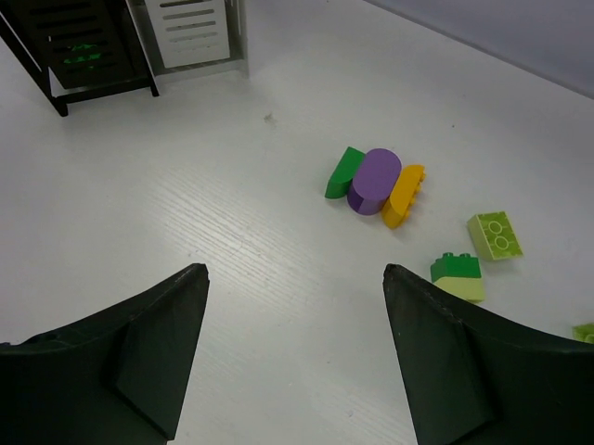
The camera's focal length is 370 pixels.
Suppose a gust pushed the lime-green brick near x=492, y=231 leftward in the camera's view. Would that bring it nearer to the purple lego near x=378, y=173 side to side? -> yes
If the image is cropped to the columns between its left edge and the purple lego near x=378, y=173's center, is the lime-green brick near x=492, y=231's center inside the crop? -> no
